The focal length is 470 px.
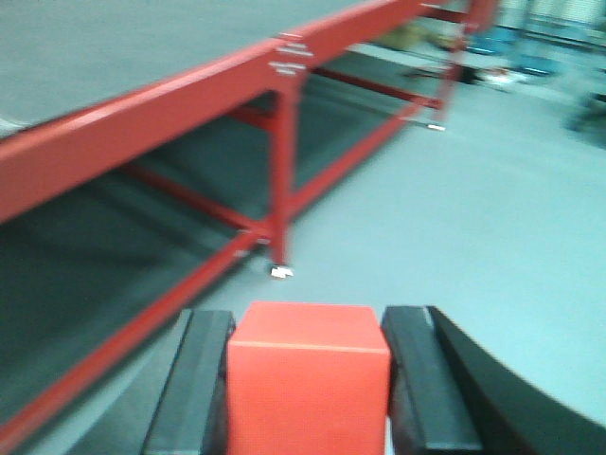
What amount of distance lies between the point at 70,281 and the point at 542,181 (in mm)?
1958

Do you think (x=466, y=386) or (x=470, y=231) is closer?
(x=466, y=386)

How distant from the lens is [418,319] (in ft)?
0.368

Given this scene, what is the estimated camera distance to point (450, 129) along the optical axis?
2511 millimetres

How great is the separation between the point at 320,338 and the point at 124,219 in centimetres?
175.3

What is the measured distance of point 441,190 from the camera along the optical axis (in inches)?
81.13

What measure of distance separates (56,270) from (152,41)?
93.9 centimetres

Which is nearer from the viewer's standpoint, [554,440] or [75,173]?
[554,440]

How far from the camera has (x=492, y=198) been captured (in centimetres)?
201.2

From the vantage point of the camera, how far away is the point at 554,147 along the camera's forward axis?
2387 millimetres

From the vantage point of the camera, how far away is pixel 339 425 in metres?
0.104

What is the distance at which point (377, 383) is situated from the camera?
4.08 inches

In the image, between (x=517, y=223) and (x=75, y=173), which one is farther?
(x=517, y=223)

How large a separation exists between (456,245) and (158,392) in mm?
1779

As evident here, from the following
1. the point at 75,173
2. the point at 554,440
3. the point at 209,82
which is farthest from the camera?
the point at 209,82

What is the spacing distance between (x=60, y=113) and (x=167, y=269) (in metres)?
0.895

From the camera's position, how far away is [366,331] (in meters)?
0.113

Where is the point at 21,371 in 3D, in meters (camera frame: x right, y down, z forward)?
(-0.712, 0.406, 1.186)

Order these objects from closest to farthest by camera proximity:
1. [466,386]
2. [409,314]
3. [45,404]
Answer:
[466,386] < [409,314] < [45,404]

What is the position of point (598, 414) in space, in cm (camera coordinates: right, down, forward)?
(76.9, 53.1, 121.5)

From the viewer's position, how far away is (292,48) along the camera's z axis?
3.423ft

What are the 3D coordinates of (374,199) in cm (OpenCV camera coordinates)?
(30.3, -4.8, 197.6)

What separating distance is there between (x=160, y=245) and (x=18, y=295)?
0.439 m
